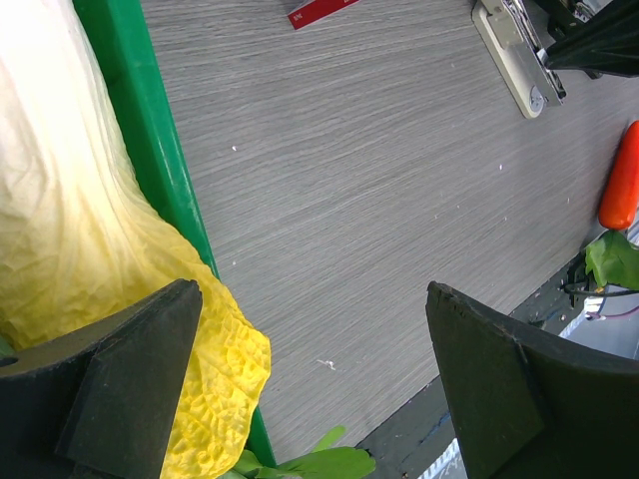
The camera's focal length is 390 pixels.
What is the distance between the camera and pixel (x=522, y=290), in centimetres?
50.1

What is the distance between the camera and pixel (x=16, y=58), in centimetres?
11.9

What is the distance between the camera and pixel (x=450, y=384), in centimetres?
12.3

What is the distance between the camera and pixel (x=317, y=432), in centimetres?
32.9

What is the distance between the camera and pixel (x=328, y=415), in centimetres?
33.4

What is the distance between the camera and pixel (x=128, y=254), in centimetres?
13.8

